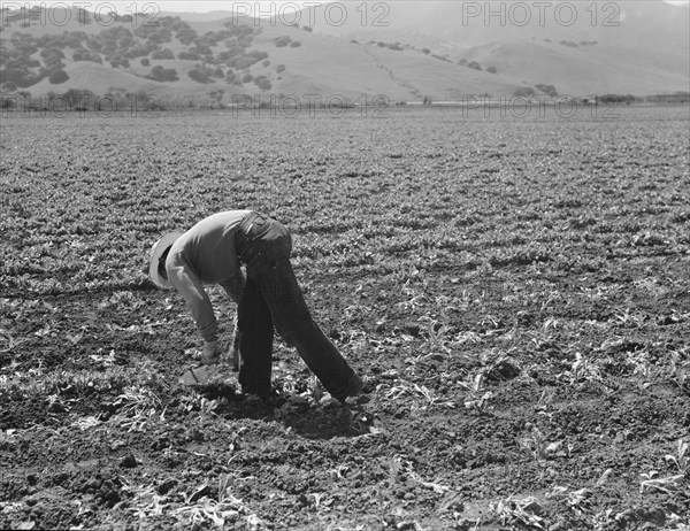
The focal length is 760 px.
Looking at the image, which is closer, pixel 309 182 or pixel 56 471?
pixel 56 471

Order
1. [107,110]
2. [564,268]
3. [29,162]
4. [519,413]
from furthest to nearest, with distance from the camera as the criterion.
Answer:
1. [107,110]
2. [29,162]
3. [564,268]
4. [519,413]

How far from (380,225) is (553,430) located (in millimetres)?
8179

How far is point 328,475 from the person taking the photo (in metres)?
5.24

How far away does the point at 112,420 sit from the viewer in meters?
5.98

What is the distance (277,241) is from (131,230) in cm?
831

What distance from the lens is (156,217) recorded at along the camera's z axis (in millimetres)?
14297

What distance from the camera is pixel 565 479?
5.17 metres

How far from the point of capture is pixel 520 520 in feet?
15.5

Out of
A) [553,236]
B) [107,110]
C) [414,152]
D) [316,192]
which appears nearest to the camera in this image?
[553,236]

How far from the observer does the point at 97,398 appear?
6.36 metres

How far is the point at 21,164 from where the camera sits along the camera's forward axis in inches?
874

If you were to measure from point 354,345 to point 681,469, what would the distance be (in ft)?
11.1

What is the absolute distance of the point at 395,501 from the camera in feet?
16.1

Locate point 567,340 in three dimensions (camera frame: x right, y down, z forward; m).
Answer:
(2.26, 0.77, 7.74)

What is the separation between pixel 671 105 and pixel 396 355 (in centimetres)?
7067

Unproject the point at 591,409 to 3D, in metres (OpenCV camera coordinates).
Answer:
(2.00, 1.17, 6.18)

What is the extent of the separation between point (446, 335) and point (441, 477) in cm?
292

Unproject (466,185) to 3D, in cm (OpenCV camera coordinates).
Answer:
(300, -198, 1883)

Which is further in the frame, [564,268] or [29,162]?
[29,162]

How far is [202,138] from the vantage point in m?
33.9

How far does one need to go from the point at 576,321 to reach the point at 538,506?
3.87 m

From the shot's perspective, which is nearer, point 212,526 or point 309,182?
point 212,526
